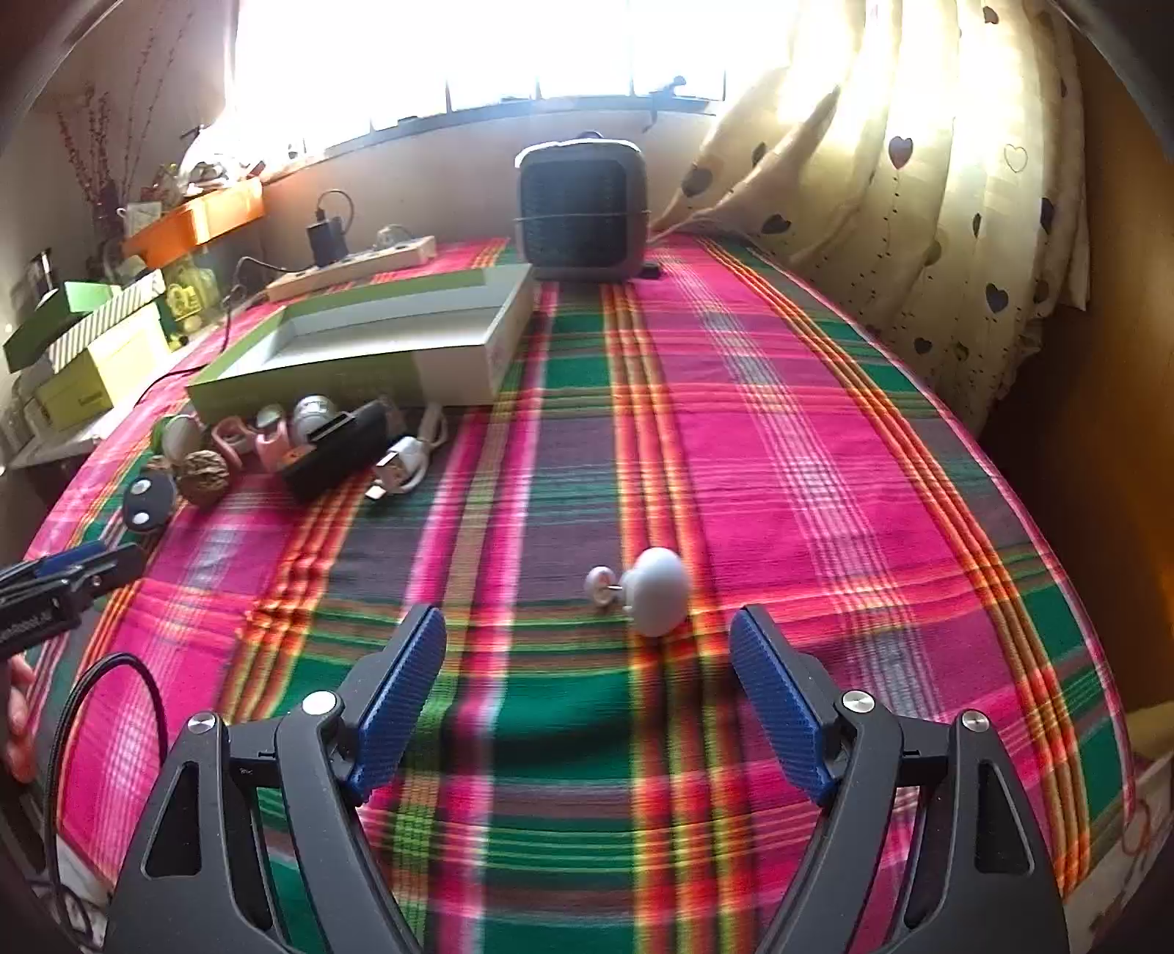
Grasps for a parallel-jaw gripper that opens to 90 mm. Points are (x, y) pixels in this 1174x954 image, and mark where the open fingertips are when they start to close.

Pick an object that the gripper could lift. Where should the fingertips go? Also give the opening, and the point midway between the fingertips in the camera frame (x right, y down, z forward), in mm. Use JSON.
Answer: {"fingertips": [[588, 610], [719, 600]], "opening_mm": 41, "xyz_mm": [22, 34, 133]}

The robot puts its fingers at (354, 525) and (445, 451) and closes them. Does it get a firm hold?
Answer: No

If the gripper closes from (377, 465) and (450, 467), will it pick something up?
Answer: Yes

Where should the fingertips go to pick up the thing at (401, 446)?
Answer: [[366, 475], [448, 477]]

